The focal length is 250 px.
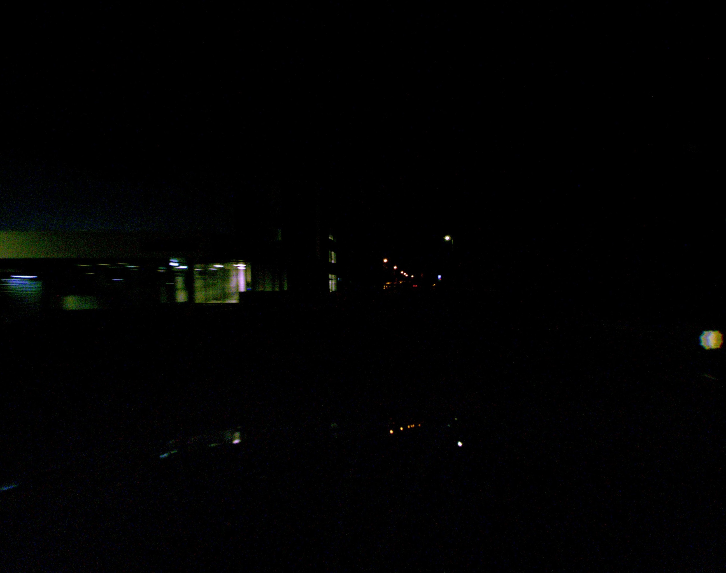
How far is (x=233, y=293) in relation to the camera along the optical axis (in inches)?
758

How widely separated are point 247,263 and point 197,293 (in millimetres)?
4655

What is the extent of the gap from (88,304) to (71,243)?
13.5ft

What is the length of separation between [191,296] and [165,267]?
116 inches

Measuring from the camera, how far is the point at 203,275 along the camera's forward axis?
19.8 metres

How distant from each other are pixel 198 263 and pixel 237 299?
4.07 meters

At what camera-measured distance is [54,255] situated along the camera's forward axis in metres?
15.3

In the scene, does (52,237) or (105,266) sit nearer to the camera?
(52,237)

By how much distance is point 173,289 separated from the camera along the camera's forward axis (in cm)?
1869

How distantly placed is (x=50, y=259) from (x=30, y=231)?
3338 mm

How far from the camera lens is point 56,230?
15290 mm

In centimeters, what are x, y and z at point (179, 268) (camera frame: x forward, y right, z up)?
(2198, -1590, 177)

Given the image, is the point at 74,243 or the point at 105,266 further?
the point at 105,266

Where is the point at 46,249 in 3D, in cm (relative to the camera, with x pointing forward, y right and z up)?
(1522, -1900, 238)

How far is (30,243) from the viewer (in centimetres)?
1511

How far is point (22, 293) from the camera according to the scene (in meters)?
14.0

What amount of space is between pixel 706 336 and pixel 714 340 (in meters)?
0.59

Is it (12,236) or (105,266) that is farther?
(105,266)

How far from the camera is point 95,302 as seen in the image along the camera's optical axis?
16930 mm

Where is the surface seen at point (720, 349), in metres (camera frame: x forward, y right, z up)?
(6.18, 8.63, -1.46)

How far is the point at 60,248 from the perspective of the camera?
15.3 meters
